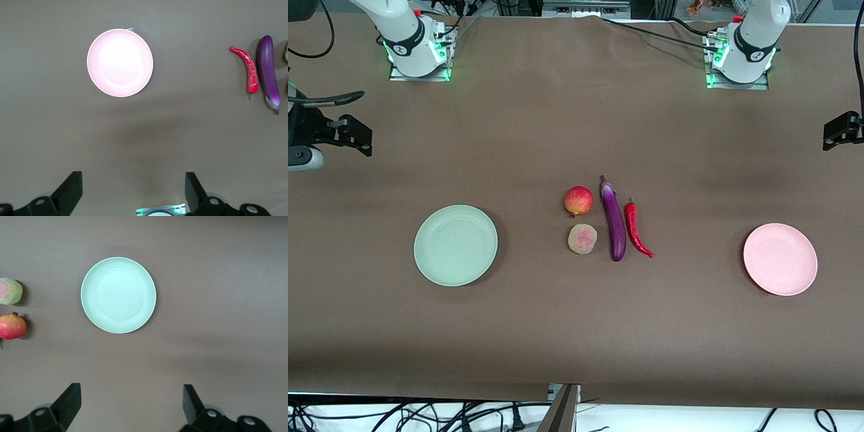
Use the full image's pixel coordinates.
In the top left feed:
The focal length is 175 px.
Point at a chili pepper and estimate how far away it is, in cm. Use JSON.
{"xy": [248, 69], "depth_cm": 53.5}
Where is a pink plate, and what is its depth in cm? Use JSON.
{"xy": [120, 63], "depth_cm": 53.9}
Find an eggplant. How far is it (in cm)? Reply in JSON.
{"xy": [268, 67], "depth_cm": 51.7}
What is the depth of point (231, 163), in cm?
62.5
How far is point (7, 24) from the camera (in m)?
0.519
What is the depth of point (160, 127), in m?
0.594
